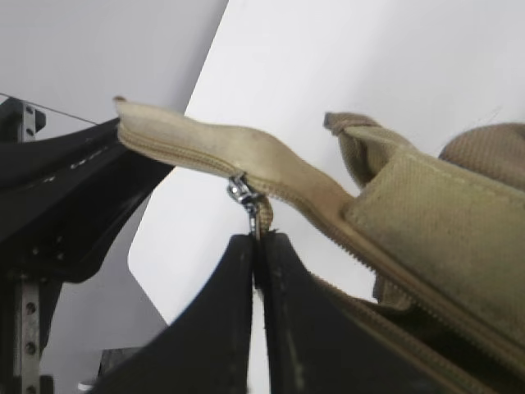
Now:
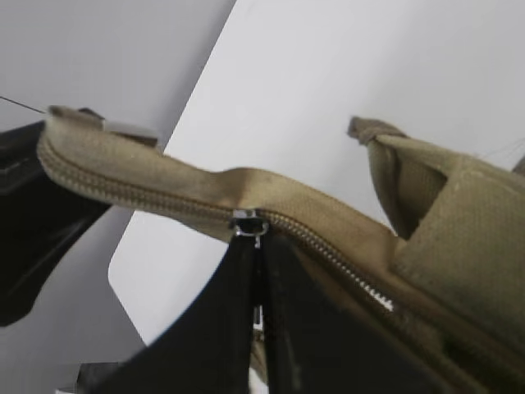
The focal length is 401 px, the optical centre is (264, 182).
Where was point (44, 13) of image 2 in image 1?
[48, 22]
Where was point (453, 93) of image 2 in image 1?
[426, 79]
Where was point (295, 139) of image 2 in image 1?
[290, 128]
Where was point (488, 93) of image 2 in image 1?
[456, 78]
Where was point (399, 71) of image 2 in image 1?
[379, 61]
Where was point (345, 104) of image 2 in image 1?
[333, 93]
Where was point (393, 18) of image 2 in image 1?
[371, 11]
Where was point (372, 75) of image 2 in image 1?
[355, 65]
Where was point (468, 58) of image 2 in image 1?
[438, 46]
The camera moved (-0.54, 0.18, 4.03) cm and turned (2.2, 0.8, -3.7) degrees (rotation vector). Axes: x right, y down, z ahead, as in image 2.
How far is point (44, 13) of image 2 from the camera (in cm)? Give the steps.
Same point in image 1: (48, 22)
Lens distortion: small
With the camera's turn undone = (48, 22) rotated by (-2.2, -0.8, 3.7) degrees = (54, 25)
Shift in y = 25 - 13 = 12 px
Pixels from centre = 25 - 182 = -157 px
Depth = (focal length · move down - pixels from centre · move ahead) / shift = (401 · 0.18 - (-157) · 4.03) / 12 = (72.18 - (-632.71)) / 12 = 704.89 / 12 = 58.7 cm
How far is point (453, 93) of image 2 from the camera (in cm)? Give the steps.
Same point in image 1: (426, 79)
Lens distortion: small
With the camera's turn undone = (426, 79) rotated by (-2.2, -0.8, 3.7) degrees = (424, 106)
Shift in x = 424 - 453 = -29 px
Pixels from centre = 424 - 264 = 160 px
Depth = (focal length · move right - pixels from centre · move ahead) / shift = (401 · (-0.54) - 160 · 4.03) / (-29) = (-216.54 - 644.8) / (-29) = -861.34 / (-29) = 29.7 cm
